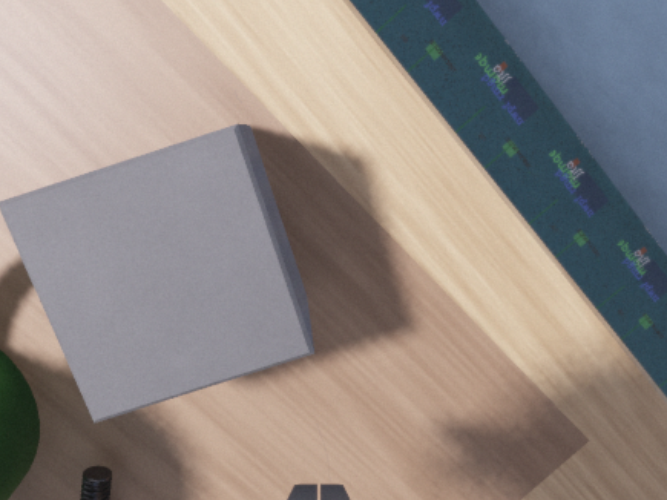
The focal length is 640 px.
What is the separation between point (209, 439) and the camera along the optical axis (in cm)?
22.1

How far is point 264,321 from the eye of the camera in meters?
0.154

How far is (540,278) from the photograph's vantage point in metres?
0.220

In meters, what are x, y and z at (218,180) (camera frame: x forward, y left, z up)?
(0.147, 0.027, 0.016)

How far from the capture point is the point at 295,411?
0.726 feet

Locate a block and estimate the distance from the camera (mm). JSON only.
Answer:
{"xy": [164, 272], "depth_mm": 150}

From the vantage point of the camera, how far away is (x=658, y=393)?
0.760 feet

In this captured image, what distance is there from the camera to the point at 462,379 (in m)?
0.224

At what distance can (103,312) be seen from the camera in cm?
15.0

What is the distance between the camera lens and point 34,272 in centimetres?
14.7
